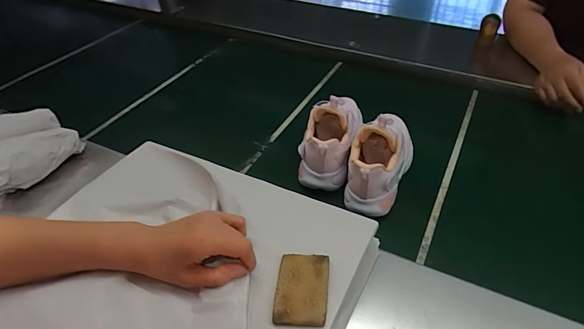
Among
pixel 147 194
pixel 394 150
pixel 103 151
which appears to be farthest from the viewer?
pixel 103 151

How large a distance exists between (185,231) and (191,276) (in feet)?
0.143

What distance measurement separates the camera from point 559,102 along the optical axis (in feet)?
2.073

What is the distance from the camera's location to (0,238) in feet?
1.208

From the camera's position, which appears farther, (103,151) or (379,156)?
(103,151)

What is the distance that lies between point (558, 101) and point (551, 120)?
0.084 m

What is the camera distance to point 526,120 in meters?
0.737

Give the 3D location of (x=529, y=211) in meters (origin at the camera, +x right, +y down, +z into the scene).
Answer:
(0.572, 0.113, 0.818)

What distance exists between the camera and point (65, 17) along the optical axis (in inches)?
52.77

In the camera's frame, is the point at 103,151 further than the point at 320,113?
Yes

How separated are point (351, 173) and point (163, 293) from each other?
0.906 feet

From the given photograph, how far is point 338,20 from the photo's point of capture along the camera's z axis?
3.572ft

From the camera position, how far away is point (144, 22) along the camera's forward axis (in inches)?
47.68

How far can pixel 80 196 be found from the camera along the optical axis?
449 mm

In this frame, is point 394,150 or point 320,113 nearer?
point 394,150

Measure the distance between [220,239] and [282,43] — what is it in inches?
28.43

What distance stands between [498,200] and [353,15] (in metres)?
0.651

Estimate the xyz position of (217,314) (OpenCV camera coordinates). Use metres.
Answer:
(-0.067, 0.137, 0.328)

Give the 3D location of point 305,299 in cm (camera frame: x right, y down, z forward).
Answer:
(1.3, 12.9, 33.7)

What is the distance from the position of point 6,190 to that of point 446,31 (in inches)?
39.54

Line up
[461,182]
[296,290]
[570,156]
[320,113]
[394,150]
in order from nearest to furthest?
1. [296,290]
2. [394,150]
3. [320,113]
4. [570,156]
5. [461,182]

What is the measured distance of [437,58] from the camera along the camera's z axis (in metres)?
1.077

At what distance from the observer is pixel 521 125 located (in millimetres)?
749
